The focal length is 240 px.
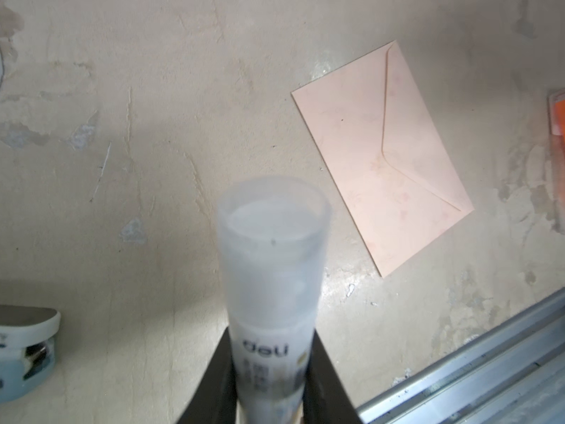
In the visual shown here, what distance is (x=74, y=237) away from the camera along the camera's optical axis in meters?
0.150

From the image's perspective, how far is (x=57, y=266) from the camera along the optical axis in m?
0.147

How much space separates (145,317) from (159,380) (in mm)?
41

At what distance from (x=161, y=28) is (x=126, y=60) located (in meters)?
0.035

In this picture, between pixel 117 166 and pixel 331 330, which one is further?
pixel 331 330

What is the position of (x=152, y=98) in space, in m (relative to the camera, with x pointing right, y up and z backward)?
(-0.094, 0.077, -0.165)

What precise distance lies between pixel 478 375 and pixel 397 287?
110mm

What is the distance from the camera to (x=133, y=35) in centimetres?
16.3

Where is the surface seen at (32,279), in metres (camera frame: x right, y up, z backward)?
(-0.159, -0.040, -0.143)

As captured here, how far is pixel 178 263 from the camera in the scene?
165mm

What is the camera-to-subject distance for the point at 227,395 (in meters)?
0.065

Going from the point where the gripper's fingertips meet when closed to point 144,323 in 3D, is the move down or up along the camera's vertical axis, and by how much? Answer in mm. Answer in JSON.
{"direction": "down", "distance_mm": 23}

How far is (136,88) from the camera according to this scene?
0.162 metres

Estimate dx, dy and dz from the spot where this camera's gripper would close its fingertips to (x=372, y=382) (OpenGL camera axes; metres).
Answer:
(0.077, -0.080, -0.103)

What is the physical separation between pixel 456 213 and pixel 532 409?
0.601 feet

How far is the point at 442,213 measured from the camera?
221 mm

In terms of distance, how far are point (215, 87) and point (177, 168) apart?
0.065 m

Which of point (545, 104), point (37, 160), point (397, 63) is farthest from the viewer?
point (545, 104)

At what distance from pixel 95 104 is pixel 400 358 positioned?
29.6 cm

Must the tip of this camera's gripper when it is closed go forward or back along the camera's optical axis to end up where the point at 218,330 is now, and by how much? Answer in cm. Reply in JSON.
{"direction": "forward", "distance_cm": 7.5}

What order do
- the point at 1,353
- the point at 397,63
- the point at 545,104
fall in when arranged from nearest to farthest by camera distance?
the point at 1,353
the point at 397,63
the point at 545,104

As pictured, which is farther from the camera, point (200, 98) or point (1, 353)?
point (200, 98)

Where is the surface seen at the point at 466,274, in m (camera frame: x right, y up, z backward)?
(0.167, -0.053, -0.226)

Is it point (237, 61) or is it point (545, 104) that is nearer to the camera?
point (237, 61)

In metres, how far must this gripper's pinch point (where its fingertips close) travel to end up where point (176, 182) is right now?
0.122

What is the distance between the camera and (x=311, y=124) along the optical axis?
0.193 m

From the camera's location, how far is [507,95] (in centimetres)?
24.7
